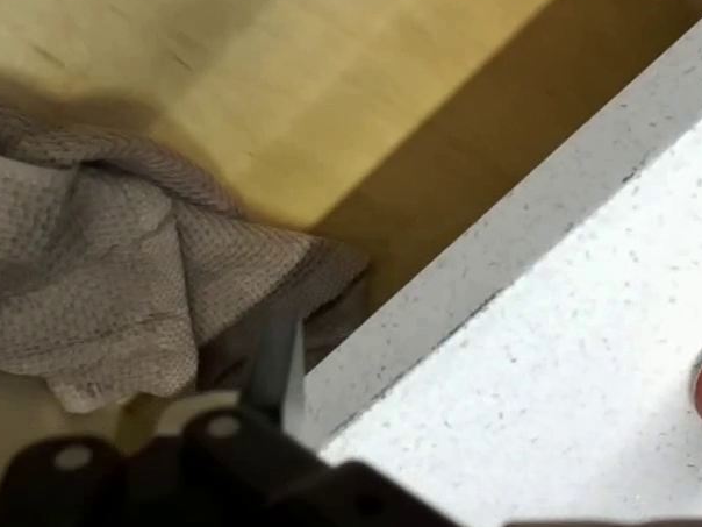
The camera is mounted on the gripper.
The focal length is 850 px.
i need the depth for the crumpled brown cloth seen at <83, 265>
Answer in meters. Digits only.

0.357

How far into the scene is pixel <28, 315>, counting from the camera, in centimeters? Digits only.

35.5

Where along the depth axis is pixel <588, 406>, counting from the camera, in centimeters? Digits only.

29.8

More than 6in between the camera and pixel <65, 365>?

yes

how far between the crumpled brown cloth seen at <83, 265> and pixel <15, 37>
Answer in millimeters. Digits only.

94

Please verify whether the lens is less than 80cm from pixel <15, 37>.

yes

